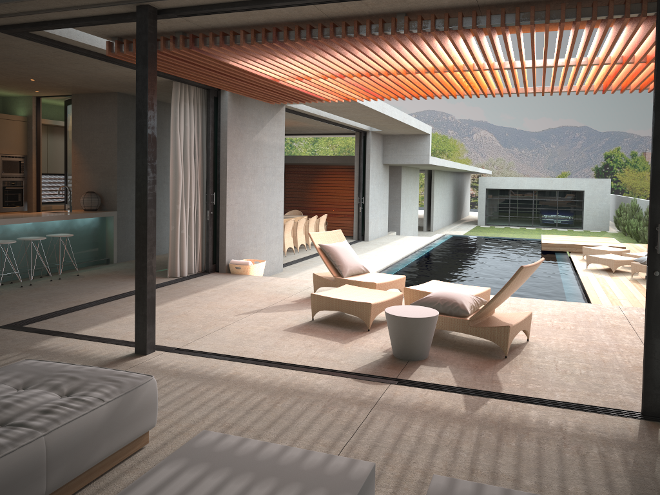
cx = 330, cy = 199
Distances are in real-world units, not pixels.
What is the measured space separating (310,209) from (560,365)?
1777 cm

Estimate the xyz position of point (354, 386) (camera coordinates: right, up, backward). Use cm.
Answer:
(18, -138, -420)

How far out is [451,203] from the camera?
108ft

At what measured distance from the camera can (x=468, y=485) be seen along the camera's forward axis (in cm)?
240

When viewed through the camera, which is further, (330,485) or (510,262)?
(510,262)

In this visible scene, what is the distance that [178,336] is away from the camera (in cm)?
549

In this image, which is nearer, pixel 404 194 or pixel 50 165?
pixel 50 165

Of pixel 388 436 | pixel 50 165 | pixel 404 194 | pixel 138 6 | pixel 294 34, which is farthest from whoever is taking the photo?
pixel 404 194

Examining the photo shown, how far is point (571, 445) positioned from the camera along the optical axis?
3.33 metres

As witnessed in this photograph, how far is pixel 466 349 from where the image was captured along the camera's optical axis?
5.26 metres

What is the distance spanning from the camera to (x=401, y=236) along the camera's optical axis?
1844 cm

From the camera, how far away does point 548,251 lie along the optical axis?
15236 millimetres

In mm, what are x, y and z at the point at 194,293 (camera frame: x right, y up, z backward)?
(-1784, -1240, -7525)

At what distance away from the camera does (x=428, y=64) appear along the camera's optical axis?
6.34m

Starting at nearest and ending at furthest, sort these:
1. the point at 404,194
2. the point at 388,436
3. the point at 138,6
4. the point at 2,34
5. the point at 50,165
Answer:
1. the point at 388,436
2. the point at 138,6
3. the point at 2,34
4. the point at 50,165
5. the point at 404,194

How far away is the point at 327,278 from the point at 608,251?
8.66m

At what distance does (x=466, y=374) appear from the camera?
457 cm

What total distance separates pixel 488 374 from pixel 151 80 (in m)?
3.68

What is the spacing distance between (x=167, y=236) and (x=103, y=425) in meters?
8.69

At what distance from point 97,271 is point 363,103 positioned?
5.58 m

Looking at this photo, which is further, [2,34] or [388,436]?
[2,34]

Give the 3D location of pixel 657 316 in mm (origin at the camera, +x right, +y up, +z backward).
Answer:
(2134, -764, -3715)

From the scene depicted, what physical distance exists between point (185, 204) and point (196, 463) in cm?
650
